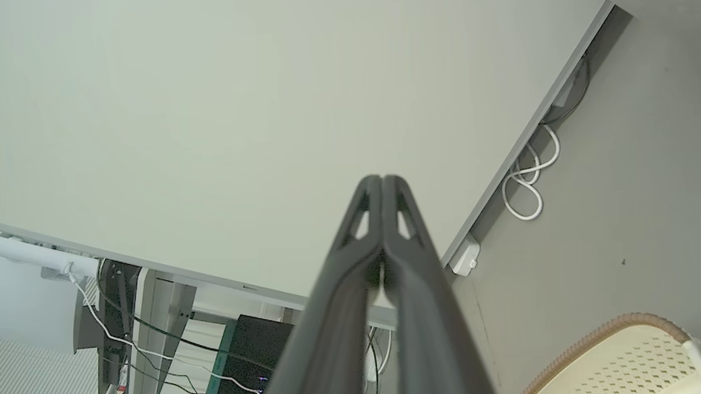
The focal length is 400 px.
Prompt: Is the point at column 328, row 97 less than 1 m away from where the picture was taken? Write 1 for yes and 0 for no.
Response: 1

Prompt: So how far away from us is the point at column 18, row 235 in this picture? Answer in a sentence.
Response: The point at column 18, row 235 appears at a camera distance of 0.933 m.

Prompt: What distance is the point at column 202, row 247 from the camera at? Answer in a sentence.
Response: The camera is separated from the point at column 202, row 247 by 0.932 m.

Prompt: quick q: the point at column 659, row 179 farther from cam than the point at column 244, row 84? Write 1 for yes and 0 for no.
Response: 0

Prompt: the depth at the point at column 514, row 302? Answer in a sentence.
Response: The depth of the point at column 514, row 302 is 0.779 m.

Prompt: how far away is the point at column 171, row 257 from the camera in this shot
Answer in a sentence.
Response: The depth of the point at column 171, row 257 is 0.949 m.

